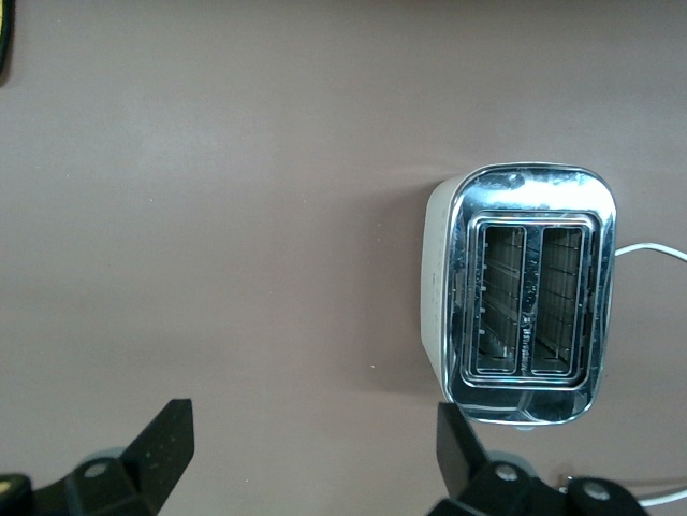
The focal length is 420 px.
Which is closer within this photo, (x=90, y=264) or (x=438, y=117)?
(x=438, y=117)

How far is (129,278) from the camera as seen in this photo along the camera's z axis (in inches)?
22.94

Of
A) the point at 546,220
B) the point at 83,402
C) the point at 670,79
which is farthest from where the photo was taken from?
the point at 83,402

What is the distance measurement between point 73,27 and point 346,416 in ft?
2.117

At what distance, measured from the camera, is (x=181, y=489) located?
61.6 centimetres

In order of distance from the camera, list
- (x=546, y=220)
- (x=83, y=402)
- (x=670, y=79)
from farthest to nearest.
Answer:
(x=83, y=402) > (x=670, y=79) > (x=546, y=220)

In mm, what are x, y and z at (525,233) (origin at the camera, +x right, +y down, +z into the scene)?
(164, -24, 378)

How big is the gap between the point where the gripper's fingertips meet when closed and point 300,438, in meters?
0.482

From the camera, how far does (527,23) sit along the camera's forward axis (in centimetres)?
52.2

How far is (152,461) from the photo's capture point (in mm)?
118

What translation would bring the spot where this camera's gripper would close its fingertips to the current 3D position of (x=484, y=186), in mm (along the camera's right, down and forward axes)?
(135, -125, 207)

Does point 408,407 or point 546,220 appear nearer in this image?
point 546,220

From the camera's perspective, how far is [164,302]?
58.4 centimetres

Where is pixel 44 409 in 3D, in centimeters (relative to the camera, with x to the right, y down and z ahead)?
(-44.8, 22.1, 61.1)

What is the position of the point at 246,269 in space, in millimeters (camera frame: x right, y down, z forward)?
(-138, 13, 574)

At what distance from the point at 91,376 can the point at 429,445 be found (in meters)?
0.501

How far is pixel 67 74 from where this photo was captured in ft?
1.818

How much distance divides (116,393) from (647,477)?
0.771 m

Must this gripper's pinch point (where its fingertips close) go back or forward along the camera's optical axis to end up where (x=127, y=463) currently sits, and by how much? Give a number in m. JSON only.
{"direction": "back", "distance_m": 0.050}

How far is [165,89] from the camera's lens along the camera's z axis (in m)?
0.551

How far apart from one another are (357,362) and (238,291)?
193 mm

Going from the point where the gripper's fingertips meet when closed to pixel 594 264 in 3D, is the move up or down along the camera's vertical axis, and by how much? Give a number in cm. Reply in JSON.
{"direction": "up", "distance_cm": 5.5}

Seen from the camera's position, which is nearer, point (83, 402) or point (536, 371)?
point (536, 371)

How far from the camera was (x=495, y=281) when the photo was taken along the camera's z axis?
0.443m

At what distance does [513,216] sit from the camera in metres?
0.373

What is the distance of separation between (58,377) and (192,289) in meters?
0.247

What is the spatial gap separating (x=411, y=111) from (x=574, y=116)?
0.211 metres
